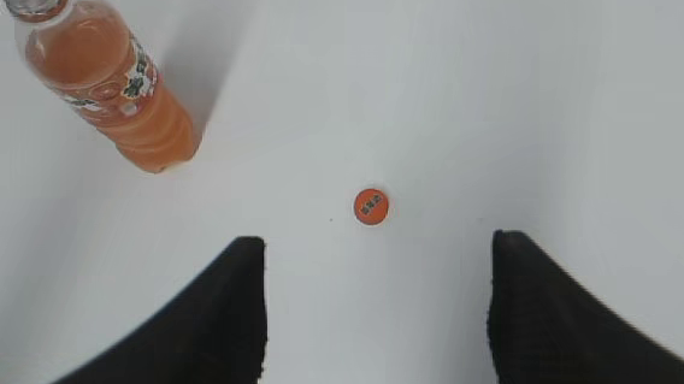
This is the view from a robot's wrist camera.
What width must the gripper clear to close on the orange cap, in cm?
2.9 centimeters
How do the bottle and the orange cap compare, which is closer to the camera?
The bottle
